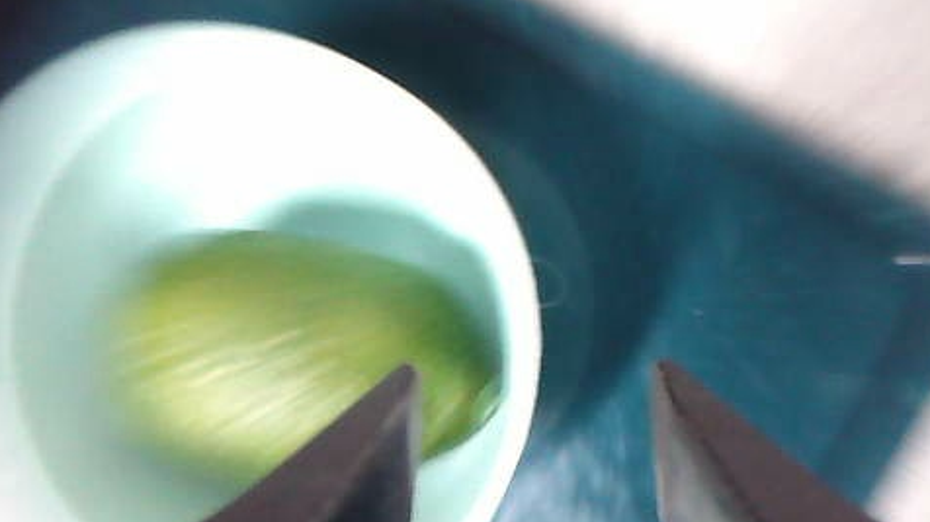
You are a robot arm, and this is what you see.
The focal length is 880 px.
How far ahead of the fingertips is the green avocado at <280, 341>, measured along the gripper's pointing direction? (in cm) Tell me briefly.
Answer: About 4.7 centimetres along the axis.
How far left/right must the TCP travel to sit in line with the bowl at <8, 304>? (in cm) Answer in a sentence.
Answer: It's 11.0 centimetres left.
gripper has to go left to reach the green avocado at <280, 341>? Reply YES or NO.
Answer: YES
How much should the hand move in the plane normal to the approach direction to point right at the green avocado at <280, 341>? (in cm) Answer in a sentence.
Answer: The gripper should go 5.0 centimetres left and 2.0 centimetres down.
